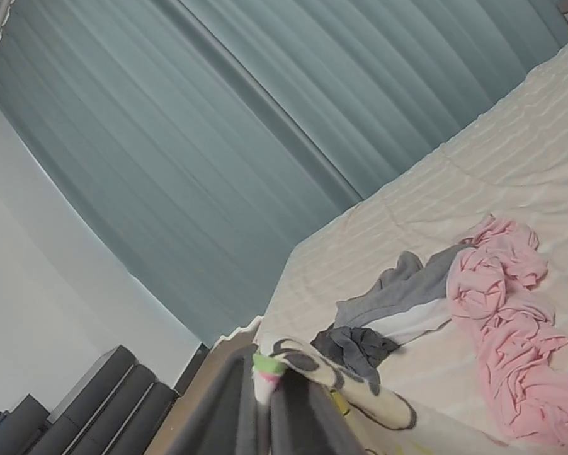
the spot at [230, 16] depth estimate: 1.30 m
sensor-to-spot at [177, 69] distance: 1.48 m
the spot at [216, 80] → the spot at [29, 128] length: 1.64 m
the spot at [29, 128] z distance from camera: 1.93 m
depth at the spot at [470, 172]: 0.84 m
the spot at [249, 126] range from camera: 1.55 m
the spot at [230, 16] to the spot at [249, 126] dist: 0.54 m
